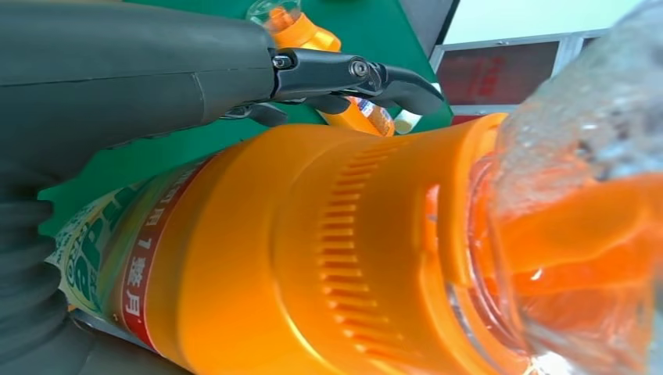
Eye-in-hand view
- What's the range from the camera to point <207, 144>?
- around 43.2 centimetres
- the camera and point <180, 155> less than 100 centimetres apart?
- yes
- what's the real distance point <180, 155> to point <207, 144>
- around 3.8 centimetres
